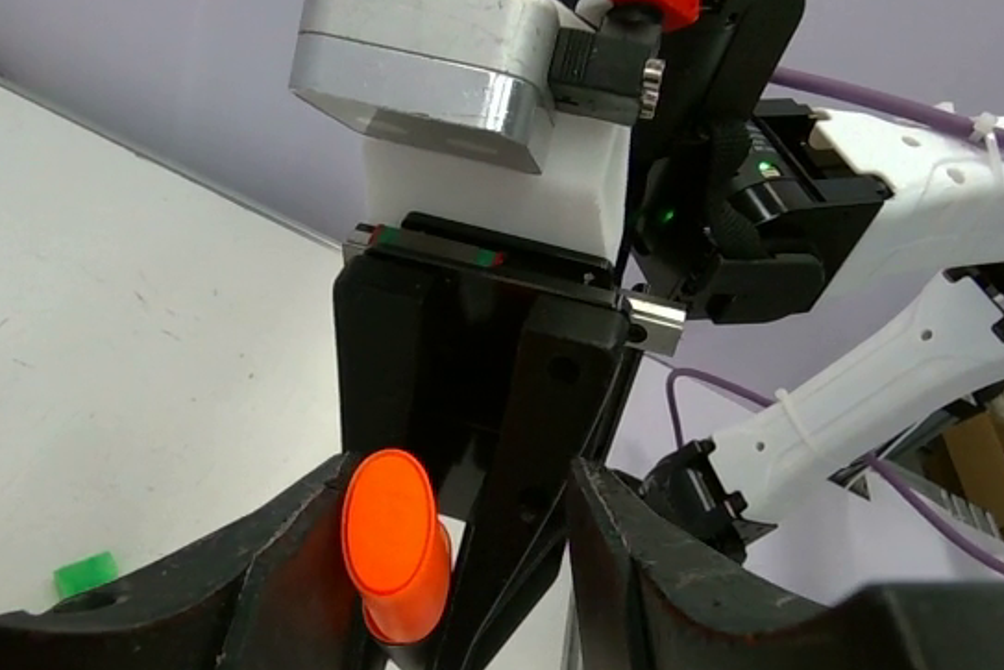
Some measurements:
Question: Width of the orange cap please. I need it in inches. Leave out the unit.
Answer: 0.7

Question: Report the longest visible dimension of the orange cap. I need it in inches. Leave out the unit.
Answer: 1.3

